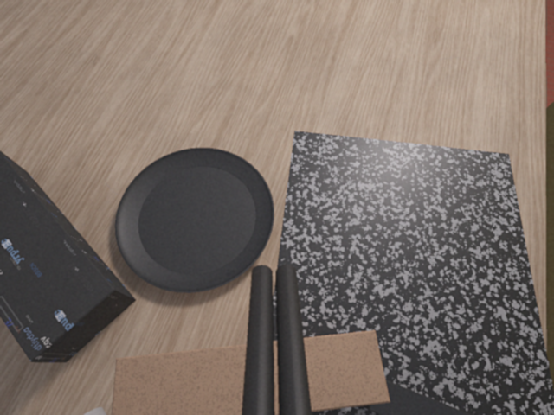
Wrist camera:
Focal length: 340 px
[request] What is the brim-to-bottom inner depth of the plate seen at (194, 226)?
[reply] about 8 mm
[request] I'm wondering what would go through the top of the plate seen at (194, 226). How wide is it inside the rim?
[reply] about 133 mm
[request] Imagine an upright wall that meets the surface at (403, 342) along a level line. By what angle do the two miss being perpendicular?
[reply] about 0 degrees
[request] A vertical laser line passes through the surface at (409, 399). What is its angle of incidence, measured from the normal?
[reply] about 0 degrees
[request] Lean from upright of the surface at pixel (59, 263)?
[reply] about 90 degrees
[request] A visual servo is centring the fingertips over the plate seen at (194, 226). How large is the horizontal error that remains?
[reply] about 117 mm
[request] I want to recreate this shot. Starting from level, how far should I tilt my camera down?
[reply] about 65 degrees
